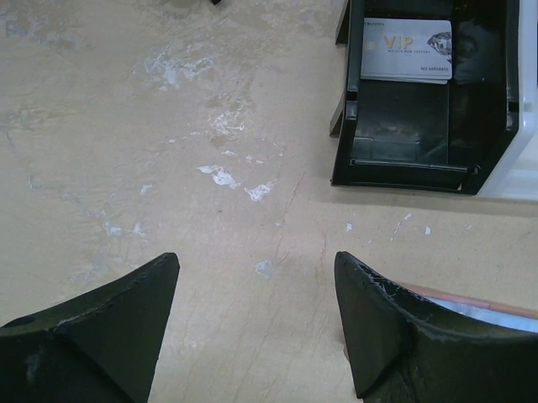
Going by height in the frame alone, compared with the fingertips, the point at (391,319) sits lower.
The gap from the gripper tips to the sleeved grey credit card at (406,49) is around 10.4 in.
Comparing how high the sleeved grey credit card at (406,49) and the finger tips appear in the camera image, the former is higher.
